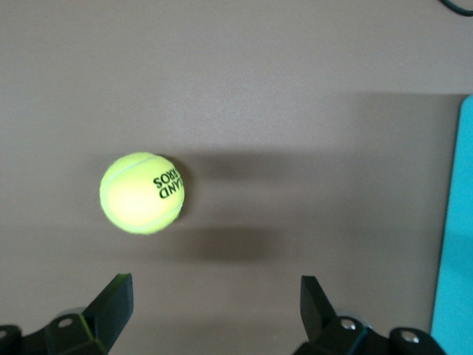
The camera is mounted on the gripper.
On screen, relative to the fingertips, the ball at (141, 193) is higher.
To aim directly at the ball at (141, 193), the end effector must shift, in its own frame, up.
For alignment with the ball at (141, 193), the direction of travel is left.
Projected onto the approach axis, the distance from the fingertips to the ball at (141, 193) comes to 1.7 in.
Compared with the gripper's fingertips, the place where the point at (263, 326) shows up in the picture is lower.
